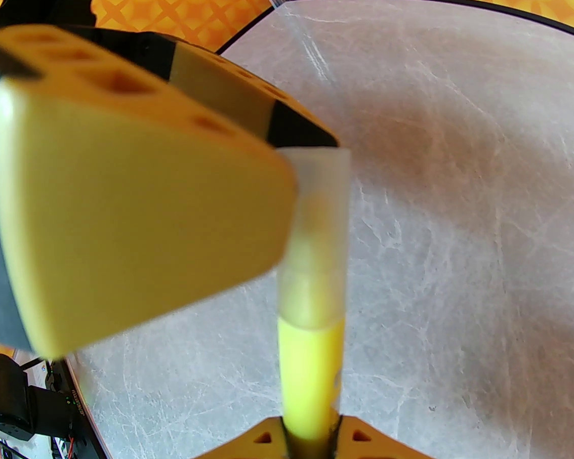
Prompt: How far away does pixel 441,133 sit from the point where this was shot? Report lengths in cm.
Response: Approximately 25.6 cm.

Prompt: Along the viewing direction, how far away is the yellow pen near 310,376? Report lengths in cm.
Response: Estimated at 6.8 cm.

Prompt: Ranking pixel 431,38 and pixel 296,423 by distance from the camera, which comes out farther?
Response: It's pixel 431,38.

Prompt: What is the depth value of pixel 485,113? Report lengths in cm.
Response: Its depth is about 24.5 cm.

Prompt: What is the depth value of pixel 230,454? Report lengths in cm.
Response: That's 6.6 cm.

Prompt: depth of pixel 300,158
Report lengths in cm.
Response: Around 6.4 cm.

Prompt: Quick one: depth of pixel 326,175? Report lengths in cm.
Response: It's roughly 6.3 cm from the lens.

